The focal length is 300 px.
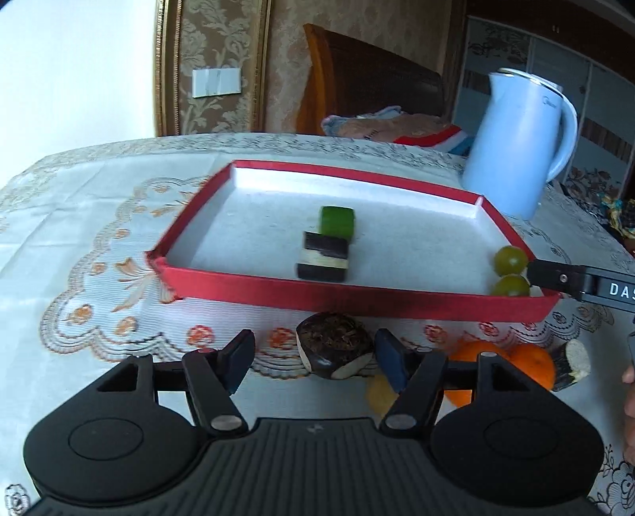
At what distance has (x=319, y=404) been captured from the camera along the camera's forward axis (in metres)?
0.150

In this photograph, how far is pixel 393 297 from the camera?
18.6 centimetres

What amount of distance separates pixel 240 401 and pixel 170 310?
3.30 inches

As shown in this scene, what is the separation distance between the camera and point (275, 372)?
0.163 meters

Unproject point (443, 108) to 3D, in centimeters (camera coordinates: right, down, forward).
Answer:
(121.3, -145.7, 231.5)

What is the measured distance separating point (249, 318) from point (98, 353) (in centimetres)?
10.8

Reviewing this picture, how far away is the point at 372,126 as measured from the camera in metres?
1.099

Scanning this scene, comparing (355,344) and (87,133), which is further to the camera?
(87,133)

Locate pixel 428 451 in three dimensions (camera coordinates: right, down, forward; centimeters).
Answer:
(2.4, 3.9, 5.0)

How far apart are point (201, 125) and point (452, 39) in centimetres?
271.9

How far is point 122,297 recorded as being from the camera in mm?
189

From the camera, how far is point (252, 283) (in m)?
0.178

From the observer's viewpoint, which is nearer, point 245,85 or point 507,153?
point 507,153

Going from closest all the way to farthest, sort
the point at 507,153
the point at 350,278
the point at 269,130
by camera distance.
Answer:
the point at 350,278, the point at 507,153, the point at 269,130

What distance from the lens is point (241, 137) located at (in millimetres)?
535

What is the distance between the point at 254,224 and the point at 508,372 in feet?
0.822

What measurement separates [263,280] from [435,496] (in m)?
0.150

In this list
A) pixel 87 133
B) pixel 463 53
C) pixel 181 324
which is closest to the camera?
pixel 181 324

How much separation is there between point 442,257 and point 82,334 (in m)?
0.313

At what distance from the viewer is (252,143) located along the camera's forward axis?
50.8 cm

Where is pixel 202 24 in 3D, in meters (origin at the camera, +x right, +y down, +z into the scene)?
(-0.328, -0.706, 0.614)

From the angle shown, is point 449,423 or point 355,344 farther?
point 355,344

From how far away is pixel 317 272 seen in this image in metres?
0.209
